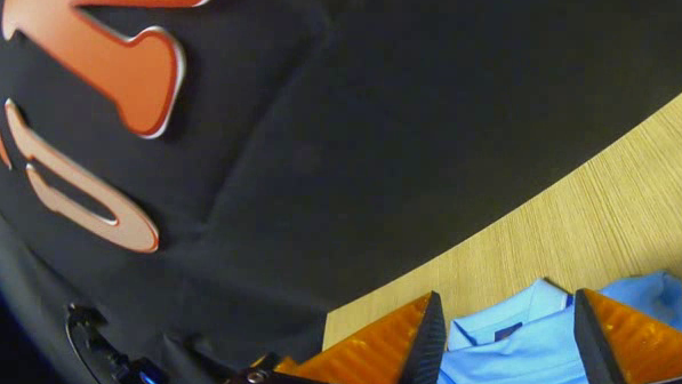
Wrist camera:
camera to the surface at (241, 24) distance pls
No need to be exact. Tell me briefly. About 0.22m from the camera.
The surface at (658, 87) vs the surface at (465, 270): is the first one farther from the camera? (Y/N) N
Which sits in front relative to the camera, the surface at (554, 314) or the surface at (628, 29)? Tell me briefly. The surface at (628, 29) is nearer.
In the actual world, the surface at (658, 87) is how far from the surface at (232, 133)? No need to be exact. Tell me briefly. About 0.39m.
